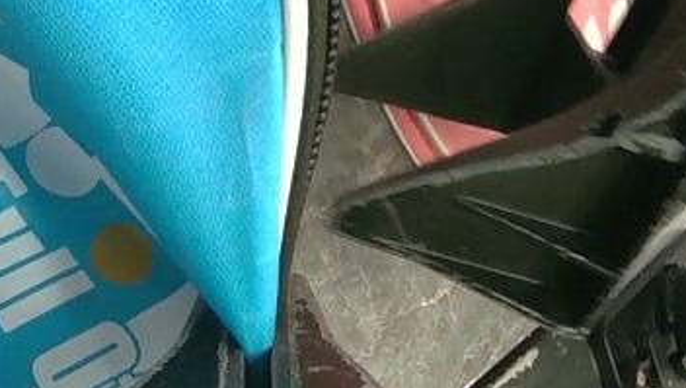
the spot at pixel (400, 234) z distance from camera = 245 millimeters
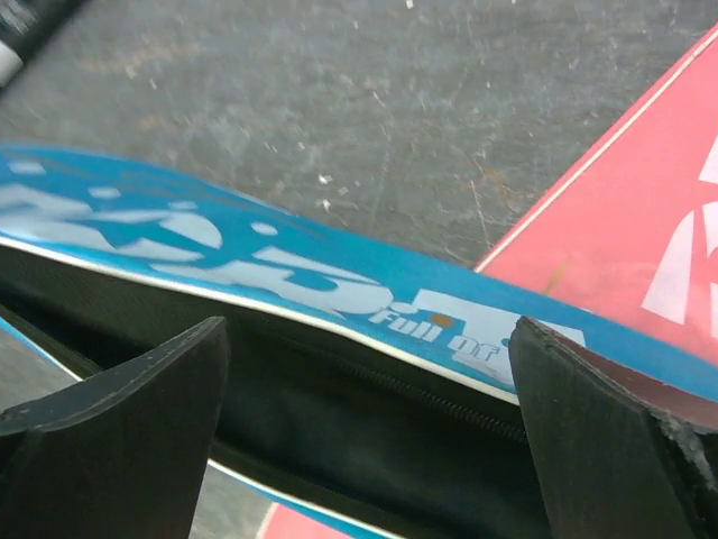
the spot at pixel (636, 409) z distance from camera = 77 millimeters
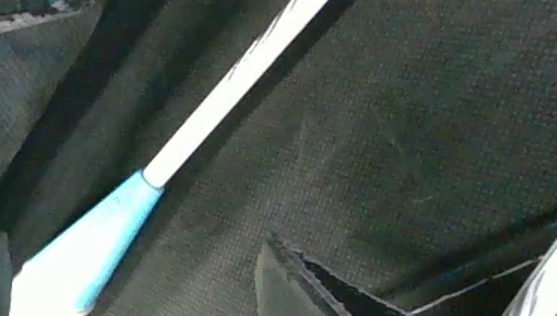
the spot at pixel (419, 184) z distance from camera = 161 millimeters
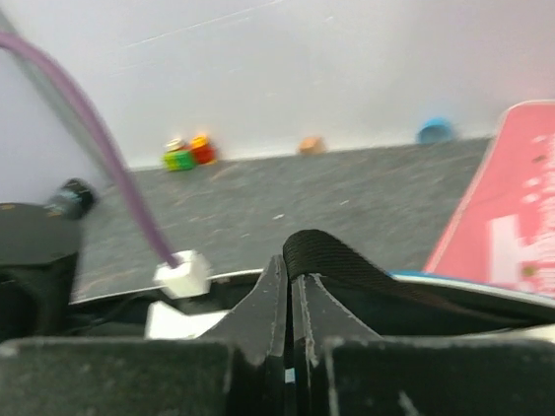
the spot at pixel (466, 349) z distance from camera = 33 millimeters
